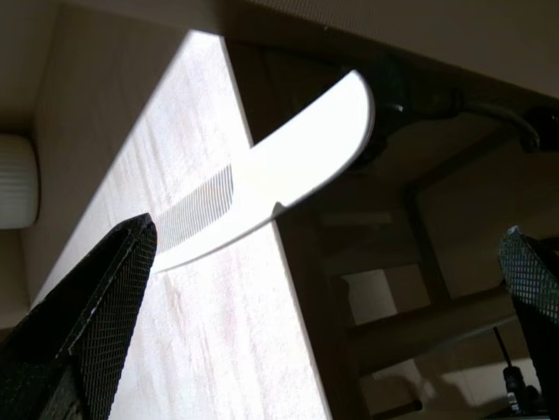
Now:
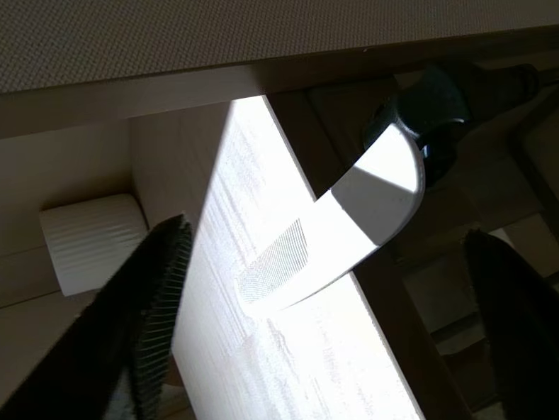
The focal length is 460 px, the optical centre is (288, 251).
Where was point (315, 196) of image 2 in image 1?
[253, 142]
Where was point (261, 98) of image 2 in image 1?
[219, 39]
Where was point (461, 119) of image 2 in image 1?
[401, 107]
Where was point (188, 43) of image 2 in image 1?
out of view
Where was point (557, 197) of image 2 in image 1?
[434, 252]
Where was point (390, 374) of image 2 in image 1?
[291, 327]
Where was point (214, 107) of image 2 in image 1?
[160, 46]
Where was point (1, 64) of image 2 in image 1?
out of view
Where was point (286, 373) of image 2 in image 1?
[173, 334]
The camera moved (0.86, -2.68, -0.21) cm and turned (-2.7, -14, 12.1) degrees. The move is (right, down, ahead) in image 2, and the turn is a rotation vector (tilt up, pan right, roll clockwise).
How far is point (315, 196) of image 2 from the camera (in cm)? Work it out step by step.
Match in image 1: (253, 142)
Lens distortion: small
Without the rotation = (253, 142) rotated by (2.7, 14, -12.1) degrees = (341, 116)
Parallax in y = 116 − 196 = -80 px
Pixels from centre = 116 − 251 = -135 px
Depth = (focal length × move down − pixels from centre × move ahead) / parallax = (460 × (-2.68) − (-135) × (-0.21)) / (-80) = (-1232.8 − 28.35) / (-80) = -1261.15 / (-80) = 15.8 cm
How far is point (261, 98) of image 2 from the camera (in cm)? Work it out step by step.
Match in image 1: (219, 39)
Lens distortion: small
Without the rotation = (219, 39) rotated by (2.7, 14, -12.1) degrees = (286, 24)
Parallax in y = 24 − 98 = -74 px
Pixels from centre = 24 − 251 = -227 px
Depth = (focal length × move down − pixels from centre × move ahead) / parallax = (460 × (-2.68) − (-227) × (-0.21)) / (-74) = (-1232.8 − 47.67) / (-74) = -1280.47 / (-74) = 17.3 cm
